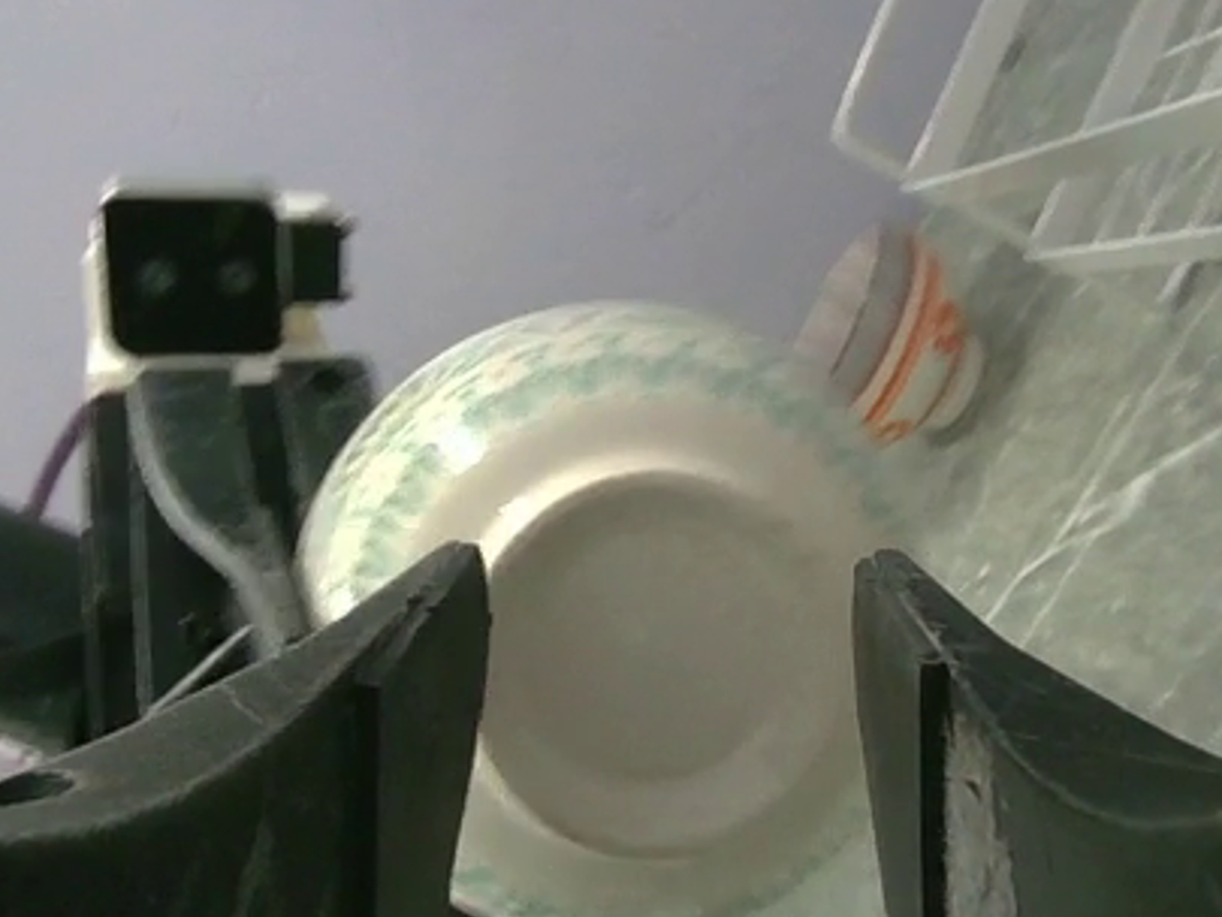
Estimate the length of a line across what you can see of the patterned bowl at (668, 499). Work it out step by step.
Physical span ≈ 9.3 cm
Opposite edges: (496, 330), (768, 896)
Span in pixels = sqrt((768 - 496)^2 + (896 - 330)^2) = 628 px
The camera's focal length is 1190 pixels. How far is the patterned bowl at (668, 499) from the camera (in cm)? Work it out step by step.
Distance = focal length * physical span / span in pixels = 1190 * 9.3 / 628 = 17.6 cm
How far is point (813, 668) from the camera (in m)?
0.167
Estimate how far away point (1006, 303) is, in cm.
57.7
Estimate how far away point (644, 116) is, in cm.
78.1
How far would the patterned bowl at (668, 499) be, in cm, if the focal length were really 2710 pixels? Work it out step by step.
Distance = focal length * physical span / span in pixels = 2710 * 9.3 / 628 = 40.1 cm
